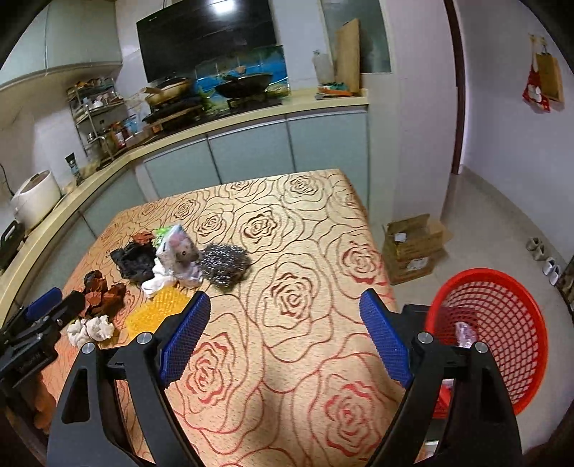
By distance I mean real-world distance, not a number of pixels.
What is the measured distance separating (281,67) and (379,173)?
36.62 inches

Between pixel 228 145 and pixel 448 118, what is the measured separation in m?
0.964

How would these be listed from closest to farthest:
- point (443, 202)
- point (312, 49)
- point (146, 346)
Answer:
point (146, 346) → point (443, 202) → point (312, 49)

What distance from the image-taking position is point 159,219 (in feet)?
1.442

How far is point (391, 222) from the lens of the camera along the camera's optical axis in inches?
36.72

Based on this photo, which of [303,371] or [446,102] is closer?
[303,371]

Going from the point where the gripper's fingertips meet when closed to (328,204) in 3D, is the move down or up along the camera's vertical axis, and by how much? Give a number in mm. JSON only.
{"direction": "up", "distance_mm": 89}

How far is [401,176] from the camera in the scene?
78.3 cm

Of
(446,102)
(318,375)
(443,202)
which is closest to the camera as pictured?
(318,375)

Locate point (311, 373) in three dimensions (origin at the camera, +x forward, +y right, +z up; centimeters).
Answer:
(16.8, 2.3, -12.2)

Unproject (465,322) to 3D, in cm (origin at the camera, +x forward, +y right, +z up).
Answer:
(23.6, 27.9, -13.3)

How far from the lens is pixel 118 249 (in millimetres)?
291

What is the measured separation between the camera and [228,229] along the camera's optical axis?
35.7 cm

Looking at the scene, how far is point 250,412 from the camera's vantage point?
145 millimetres

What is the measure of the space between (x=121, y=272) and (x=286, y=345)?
0.278m

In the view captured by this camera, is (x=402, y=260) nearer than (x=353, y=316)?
No

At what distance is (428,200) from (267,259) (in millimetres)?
917

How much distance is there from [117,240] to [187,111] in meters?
0.782

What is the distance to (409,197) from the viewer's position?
0.851m

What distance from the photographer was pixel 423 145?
2.277 feet

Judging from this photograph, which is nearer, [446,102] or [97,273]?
[97,273]

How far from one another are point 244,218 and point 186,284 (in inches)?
6.16

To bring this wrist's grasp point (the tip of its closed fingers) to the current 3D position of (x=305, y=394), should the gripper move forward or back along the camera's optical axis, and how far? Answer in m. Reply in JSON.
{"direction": "forward", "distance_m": 0.024}

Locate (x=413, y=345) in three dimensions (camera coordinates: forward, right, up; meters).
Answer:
(0.067, 0.049, -0.042)

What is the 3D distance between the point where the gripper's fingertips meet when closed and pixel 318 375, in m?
0.098

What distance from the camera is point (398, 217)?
0.918m

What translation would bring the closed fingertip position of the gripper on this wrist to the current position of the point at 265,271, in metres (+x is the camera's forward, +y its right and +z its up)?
(0.146, -0.026, -0.007)
